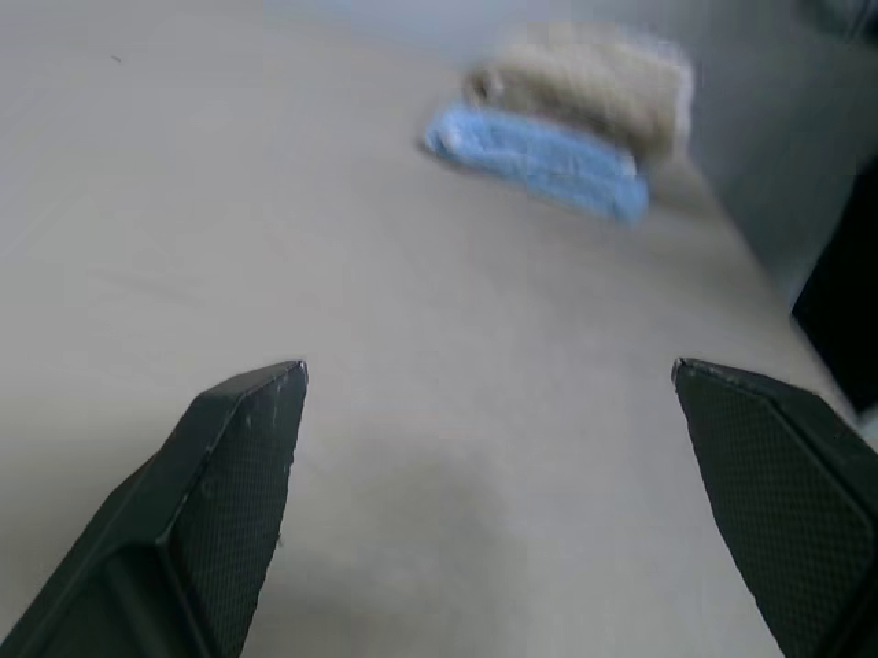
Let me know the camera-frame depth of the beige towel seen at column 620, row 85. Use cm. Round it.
34 cm

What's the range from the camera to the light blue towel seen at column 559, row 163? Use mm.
367 mm

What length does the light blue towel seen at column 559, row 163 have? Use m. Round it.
0.15 m

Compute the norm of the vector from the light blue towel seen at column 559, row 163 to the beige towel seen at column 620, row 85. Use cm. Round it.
6 cm

